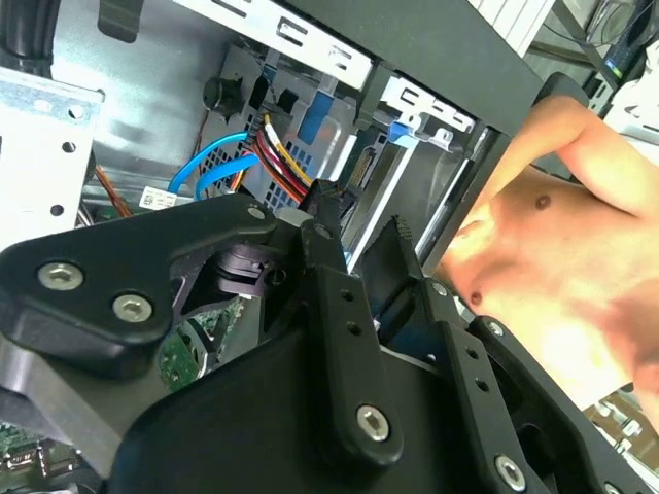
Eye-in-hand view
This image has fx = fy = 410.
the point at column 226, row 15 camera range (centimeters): 11.4
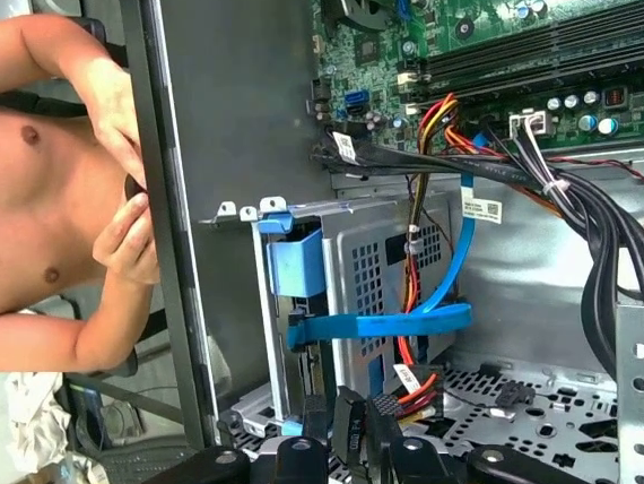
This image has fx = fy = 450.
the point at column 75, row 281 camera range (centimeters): 77.2
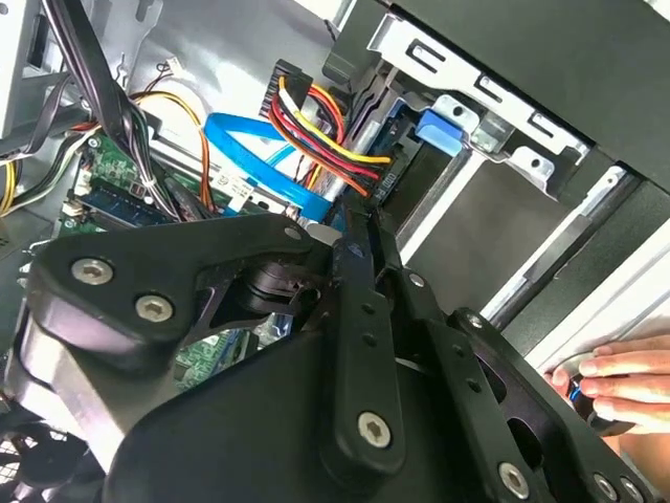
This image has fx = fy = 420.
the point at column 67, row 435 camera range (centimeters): 33.8
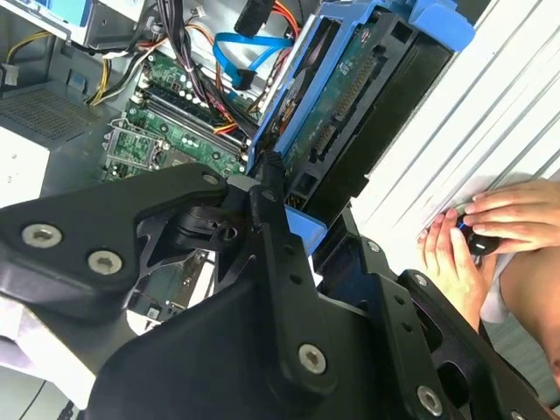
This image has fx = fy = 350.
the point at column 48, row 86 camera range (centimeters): 41.2
